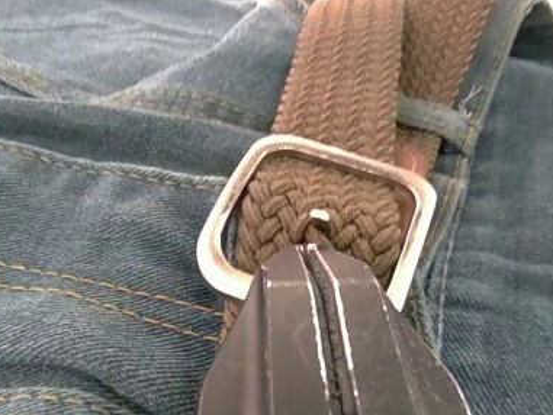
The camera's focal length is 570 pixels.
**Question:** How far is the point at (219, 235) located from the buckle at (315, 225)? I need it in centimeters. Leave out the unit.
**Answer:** 2.1

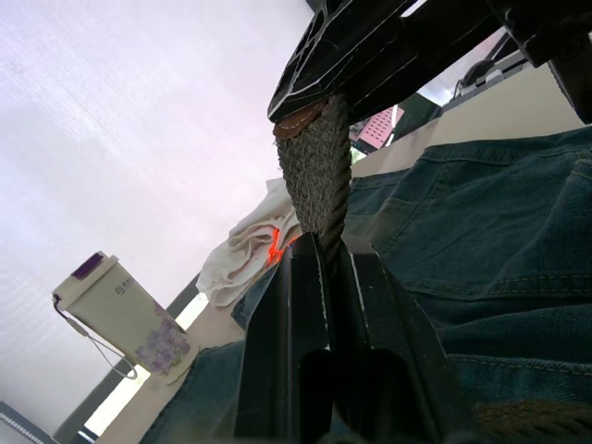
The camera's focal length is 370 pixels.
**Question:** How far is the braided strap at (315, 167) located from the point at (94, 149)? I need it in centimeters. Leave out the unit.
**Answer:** 86.1

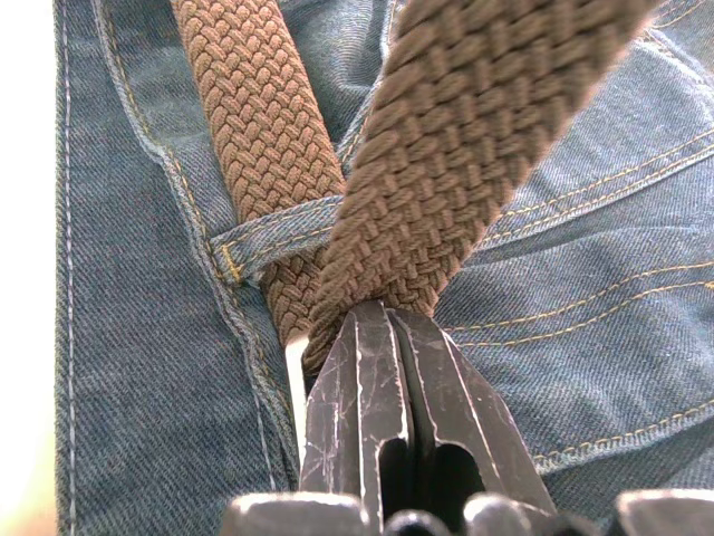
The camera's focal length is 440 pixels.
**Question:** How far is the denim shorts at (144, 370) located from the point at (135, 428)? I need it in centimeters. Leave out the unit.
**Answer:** 1.2

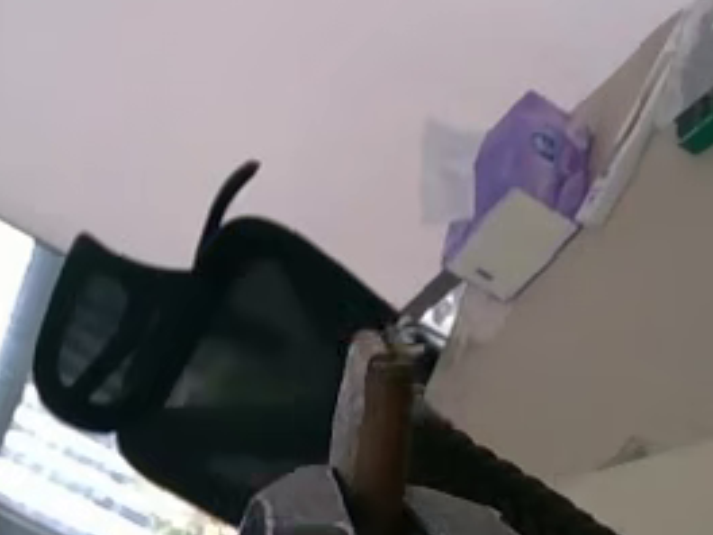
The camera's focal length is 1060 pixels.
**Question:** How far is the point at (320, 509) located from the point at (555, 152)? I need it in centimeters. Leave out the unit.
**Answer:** 73.4

